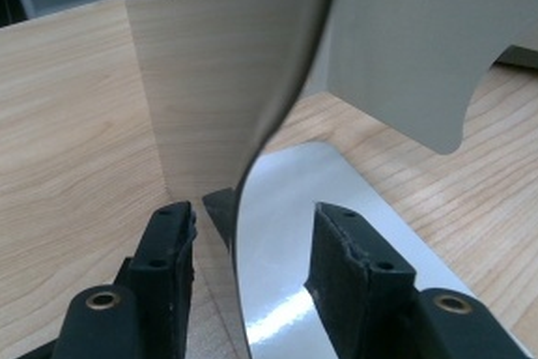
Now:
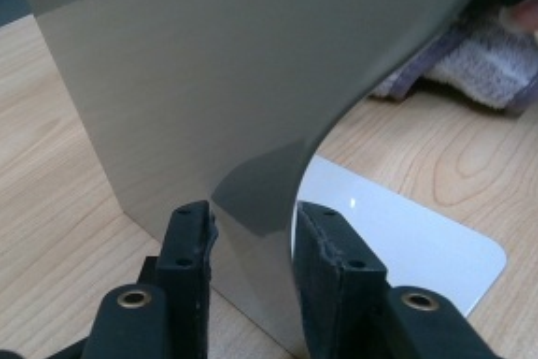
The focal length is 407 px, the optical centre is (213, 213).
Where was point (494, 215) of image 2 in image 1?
out of view
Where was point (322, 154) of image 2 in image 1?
[528, 149]
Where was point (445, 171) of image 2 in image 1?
out of view
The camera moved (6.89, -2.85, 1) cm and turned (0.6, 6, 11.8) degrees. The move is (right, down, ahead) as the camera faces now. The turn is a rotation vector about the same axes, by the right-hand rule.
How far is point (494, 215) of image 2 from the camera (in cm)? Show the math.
In image 1: out of view, so can't triangulate
Depth ≈ 15.9 cm
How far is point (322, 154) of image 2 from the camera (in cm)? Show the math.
In image 1: (528, 149)
Lens distortion: small
Corrected for the turn = (528, 149) rotated by (-0.6, -6, -11.8) degrees = (447, 103)
Shift in x = 447 − 322 = 125 px
Pixels from centre = 447 − 213 = 234 px
Depth = (focal length × move right − pixels from centre × move ahead) / shift = (407 × 6.89 − 234 × 1) / 125 = (2804.23 − 234) / 125 = 2570.23 / 125 = 20.6 cm
